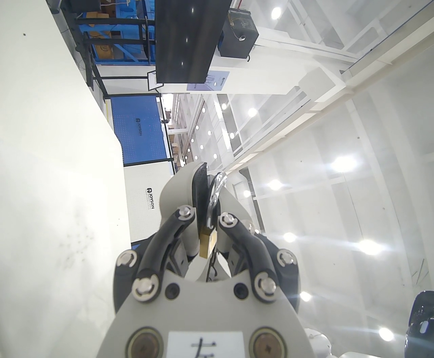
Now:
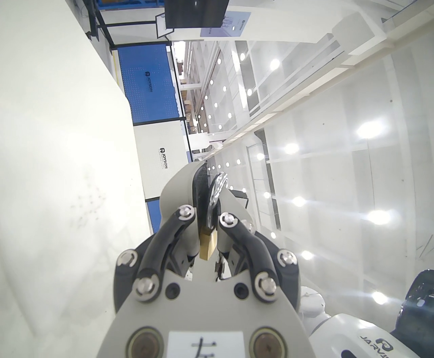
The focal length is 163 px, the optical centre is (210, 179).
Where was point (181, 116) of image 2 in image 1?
[169, 157]
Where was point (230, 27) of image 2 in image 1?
[212, 83]
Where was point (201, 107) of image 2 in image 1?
[188, 149]
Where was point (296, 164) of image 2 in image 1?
[281, 199]
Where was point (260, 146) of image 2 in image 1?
[245, 183]
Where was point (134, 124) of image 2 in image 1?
[124, 165]
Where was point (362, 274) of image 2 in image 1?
[364, 310]
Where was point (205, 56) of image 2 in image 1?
[191, 106]
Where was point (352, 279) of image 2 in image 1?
[355, 317]
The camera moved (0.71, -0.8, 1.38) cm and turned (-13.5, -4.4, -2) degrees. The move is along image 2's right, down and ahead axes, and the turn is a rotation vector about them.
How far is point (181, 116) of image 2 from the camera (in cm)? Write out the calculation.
In image 1: (169, 157)
Lens distortion: small
Corrected for the turn = (169, 157) rotated by (13.5, 4.4, 2) degrees = (182, 115)
Parallax in x = 182 - 181 = 1 px, too small to triangulate
Estimated depth: about 304.3 cm
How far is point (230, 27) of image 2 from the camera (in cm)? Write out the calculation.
In image 1: (212, 83)
Lens distortion: too large to triangulate
Estimated depth: about 269.8 cm
